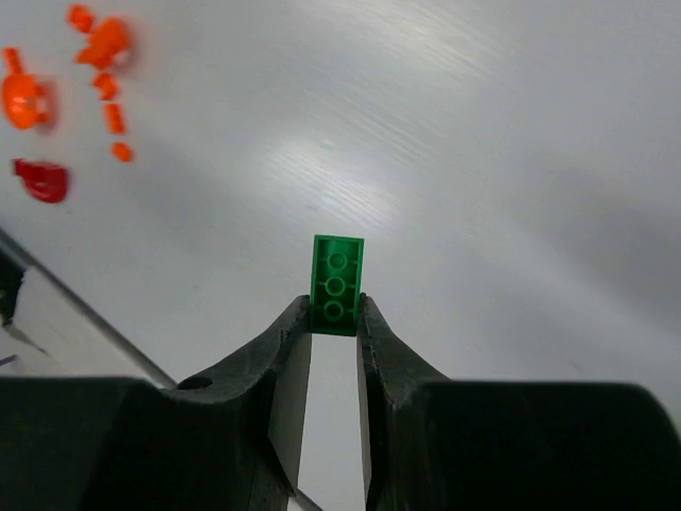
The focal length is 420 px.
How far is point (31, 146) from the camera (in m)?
0.40
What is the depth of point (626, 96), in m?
0.21
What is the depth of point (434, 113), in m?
0.25
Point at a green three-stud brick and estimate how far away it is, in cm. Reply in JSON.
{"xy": [336, 256], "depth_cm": 13.4}
